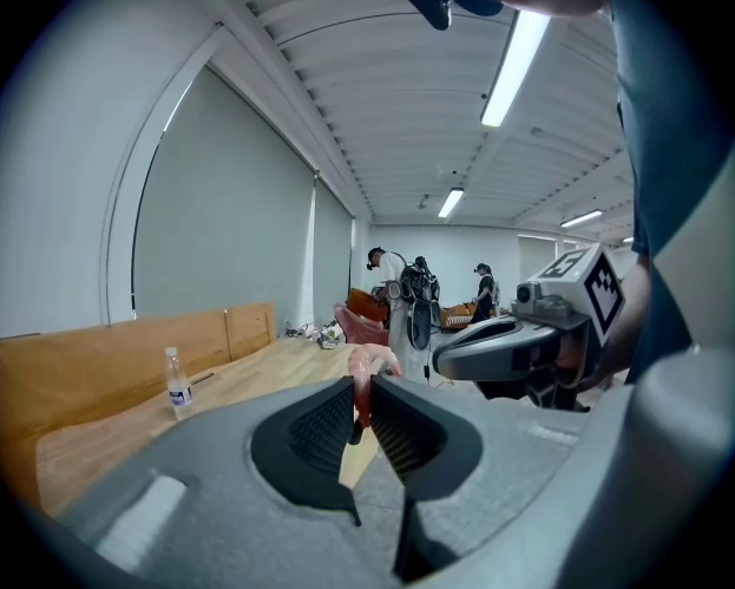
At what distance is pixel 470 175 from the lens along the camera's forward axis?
2.30 m

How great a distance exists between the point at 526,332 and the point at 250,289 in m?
1.52

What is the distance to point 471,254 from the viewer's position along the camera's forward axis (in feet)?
14.30

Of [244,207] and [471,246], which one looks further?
[471,246]

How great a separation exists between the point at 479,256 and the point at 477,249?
204 mm

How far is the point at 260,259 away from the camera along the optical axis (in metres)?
1.31

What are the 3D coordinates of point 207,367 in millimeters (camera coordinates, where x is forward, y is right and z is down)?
(639, -755, 351)

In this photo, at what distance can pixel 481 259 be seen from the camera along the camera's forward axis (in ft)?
14.14

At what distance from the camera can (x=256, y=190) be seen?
1166mm

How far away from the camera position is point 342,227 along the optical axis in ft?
10.83

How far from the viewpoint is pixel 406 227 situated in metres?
4.60

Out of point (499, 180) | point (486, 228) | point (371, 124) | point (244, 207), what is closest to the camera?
point (244, 207)

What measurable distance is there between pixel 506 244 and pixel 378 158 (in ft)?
13.96

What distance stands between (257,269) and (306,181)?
134.8 centimetres

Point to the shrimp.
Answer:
(363,365)

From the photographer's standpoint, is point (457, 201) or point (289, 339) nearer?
point (289, 339)

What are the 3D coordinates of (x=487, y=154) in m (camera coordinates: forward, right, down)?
(1.629, 1.524, -1.766)

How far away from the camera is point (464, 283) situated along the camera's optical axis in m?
4.41
